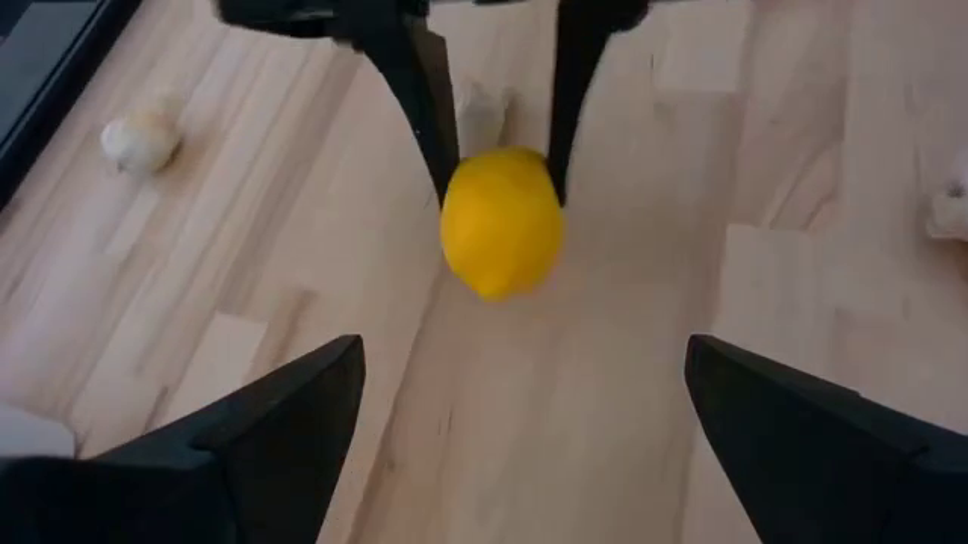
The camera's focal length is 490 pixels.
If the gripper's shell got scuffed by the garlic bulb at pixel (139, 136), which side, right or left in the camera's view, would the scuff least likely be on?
Right

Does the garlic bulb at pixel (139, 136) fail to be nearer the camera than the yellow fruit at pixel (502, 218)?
Yes

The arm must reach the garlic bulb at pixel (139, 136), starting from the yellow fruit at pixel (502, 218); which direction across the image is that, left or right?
Left

